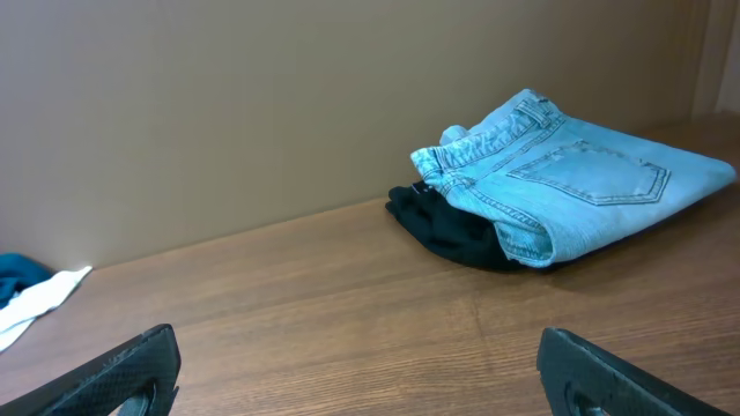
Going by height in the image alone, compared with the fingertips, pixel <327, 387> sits lower.
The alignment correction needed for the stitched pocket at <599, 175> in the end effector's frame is 24 centimeters right and 6 centimeters down.
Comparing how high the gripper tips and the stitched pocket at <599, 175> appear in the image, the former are lower.
